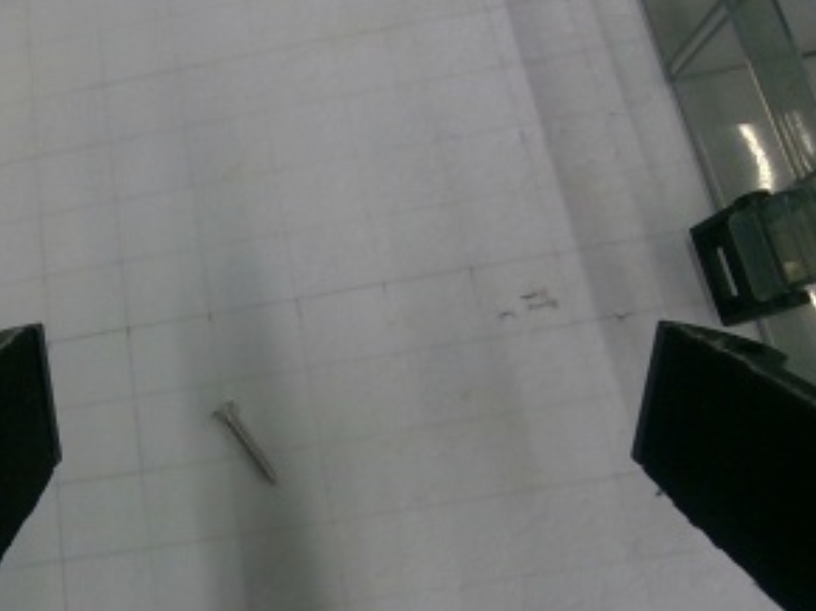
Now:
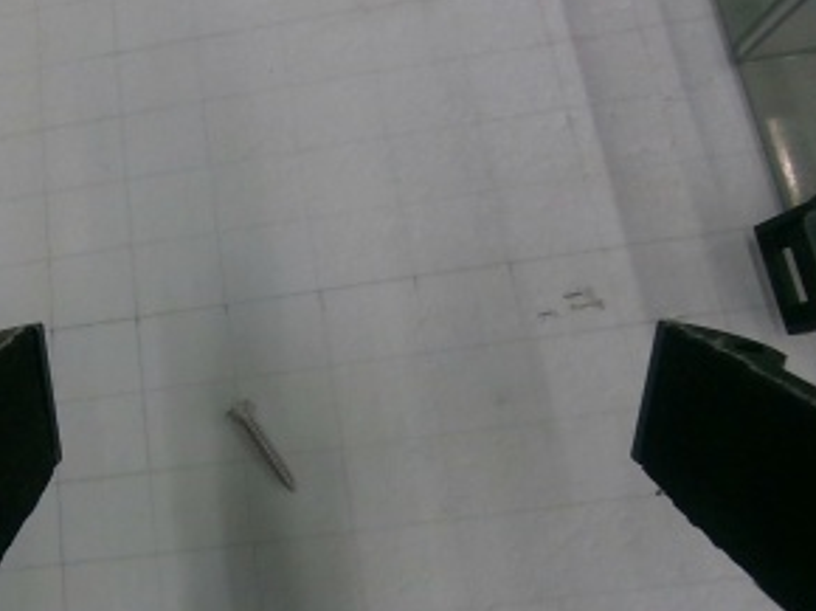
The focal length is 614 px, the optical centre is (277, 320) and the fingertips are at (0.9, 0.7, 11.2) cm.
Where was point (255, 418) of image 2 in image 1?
[239, 418]
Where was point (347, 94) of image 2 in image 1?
[318, 117]
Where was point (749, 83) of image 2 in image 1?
[682, 98]
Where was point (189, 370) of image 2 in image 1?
[177, 375]
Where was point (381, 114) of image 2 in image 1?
[350, 134]
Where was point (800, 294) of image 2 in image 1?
[732, 288]
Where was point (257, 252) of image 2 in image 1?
[238, 264]
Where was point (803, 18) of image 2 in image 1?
[721, 40]
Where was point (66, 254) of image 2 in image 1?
[61, 272]
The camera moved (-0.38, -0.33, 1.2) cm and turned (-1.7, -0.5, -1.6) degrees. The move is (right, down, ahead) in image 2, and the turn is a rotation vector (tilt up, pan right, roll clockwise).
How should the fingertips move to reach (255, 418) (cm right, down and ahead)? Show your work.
Same point in image 1: (239, 418)
Lens distortion: small
With the camera's turn undone = (239, 418) rotated by (1.7, 0.5, 1.6) degrees = (242, 398)
Disparity in y = 398 - 418 = -20 px
Pixels from centre = 398 - 320 = 78 px
Depth = (focal length * move down - pixels from centre * move ahead) / disparity = (614 * (-0.33) - 78 * 1.2) / (-20) = (-202.62 - 93.6) / (-20) = -296.22 / (-20) = 14.8 cm
Right of the camera = (x - centre x) * depth / focal length = (255 - 277) * 14.8 / 614 = -0.5 cm
Down from the camera = (y - centre y) * depth / focal length = (418 - 320) * 14.8 / 614 = 2.4 cm
Offset = (right, down, depth) - fingertips = (-0.5, 2.4, 14.8) - (0.9, 0.7, 11.2) = (-1.4, 1.7, 3.6) cm
Between the fingers? no
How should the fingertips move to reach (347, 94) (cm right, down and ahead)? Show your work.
Same point in image 1: (318, 117)
Lens distortion: small
With the camera's turn undone = (318, 117) rotated by (1.7, 0.5, 1.6) degrees = (330, 98)
Disparity in x = 330 - 347 = -17 px
Pixels from centre = 330 - 277 = 53 px
Depth = (focal length * move right - pixels from centre * move ahead) / disparity = (614 * (-0.38) - 53 * 1.2) / (-17) = (-233.32 - 63.6) / (-17) = -296.92 / (-17) = 17.5 cm
Right of the camera = (x - centre x) * depth / focal length = (347 - 277) * 17.5 / 614 = 2.0 cm
Down from the camera = (y - centre y) * depth / focal length = (94 - 320) * 17.5 / 614 = -6.4 cm
Offset = (right, down, depth) - fingertips = (2.0, -6.4, 17.5) - (0.9, 0.7, 11.2) = (1.1, -7.1, 6.3) cm
Between the fingers? no
